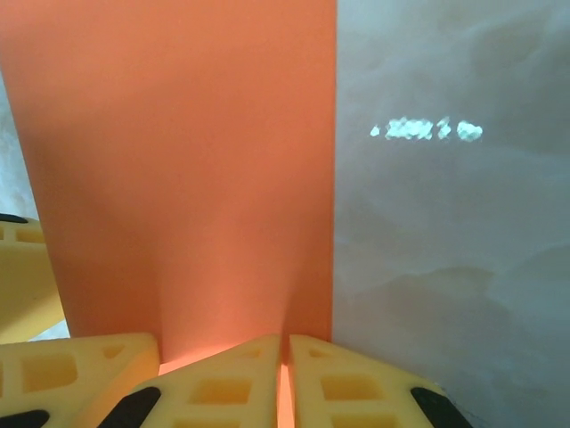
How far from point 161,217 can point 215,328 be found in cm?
3.3

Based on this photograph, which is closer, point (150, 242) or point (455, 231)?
point (455, 231)

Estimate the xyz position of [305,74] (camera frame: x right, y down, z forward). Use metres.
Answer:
(0.004, -0.028, 0.068)

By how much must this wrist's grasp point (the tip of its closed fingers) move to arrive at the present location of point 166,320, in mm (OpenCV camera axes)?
(-34, -7, 3)

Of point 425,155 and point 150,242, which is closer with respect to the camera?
point 425,155

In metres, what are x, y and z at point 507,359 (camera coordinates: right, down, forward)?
(0.040, 0.026, 0.063)

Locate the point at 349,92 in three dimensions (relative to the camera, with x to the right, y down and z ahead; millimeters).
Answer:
(12, -24, 66)

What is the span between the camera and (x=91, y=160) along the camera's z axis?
0.280 feet

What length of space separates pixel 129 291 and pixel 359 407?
0.223 ft

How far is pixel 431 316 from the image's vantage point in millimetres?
69

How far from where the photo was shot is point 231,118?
0.249ft

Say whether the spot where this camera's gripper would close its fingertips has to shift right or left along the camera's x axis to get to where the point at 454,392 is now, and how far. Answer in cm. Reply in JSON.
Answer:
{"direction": "right", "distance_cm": 3.3}

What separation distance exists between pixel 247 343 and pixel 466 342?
4.7cm

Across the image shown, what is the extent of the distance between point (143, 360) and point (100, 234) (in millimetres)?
34

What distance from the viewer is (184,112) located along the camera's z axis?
7.9 centimetres

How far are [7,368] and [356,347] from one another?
7.4cm

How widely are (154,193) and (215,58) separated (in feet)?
0.114

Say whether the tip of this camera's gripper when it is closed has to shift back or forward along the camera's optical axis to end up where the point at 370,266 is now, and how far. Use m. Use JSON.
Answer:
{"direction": "back", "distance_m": 0.020}

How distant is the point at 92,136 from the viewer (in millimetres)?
84

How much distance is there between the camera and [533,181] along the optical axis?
5.4 cm

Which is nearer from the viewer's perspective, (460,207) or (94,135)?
(460,207)

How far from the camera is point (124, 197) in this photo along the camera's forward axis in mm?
87

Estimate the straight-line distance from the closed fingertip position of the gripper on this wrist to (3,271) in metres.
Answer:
0.085

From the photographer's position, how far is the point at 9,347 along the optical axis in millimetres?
79

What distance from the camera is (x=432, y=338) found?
0.070 meters
